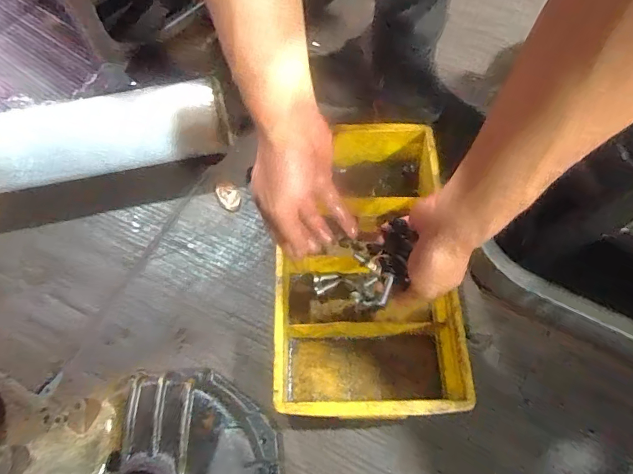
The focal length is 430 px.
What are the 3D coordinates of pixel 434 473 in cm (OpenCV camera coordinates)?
(13.2, 26.4, 48.2)

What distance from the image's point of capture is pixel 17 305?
22.70 inches

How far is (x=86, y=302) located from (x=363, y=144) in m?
0.43

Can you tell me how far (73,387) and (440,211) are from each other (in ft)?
1.58

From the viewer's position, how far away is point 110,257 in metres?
0.60

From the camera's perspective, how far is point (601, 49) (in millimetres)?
221

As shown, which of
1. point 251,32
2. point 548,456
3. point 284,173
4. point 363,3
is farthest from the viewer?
point 363,3

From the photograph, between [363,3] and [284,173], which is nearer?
[284,173]

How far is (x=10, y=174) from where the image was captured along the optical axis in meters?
0.59

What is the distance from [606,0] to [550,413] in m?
0.47

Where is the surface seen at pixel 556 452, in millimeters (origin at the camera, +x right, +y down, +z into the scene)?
(278, 249, 501)

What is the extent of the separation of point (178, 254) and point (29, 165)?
0.784ft

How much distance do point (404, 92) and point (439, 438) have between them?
17.95 inches

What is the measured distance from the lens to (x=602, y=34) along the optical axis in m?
0.22

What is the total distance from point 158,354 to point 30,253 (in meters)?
0.24

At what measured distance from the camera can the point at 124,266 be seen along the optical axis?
59.4cm

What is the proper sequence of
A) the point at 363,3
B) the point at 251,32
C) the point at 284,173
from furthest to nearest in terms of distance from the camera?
the point at 363,3
the point at 284,173
the point at 251,32

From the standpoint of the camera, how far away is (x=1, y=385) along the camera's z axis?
0.54 meters

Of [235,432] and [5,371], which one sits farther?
[5,371]

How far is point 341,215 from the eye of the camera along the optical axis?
44.3cm

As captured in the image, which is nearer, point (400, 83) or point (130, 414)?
point (130, 414)

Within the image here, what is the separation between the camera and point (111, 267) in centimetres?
59.7

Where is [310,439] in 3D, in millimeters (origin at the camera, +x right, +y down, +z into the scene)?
(-7, 235, 503)
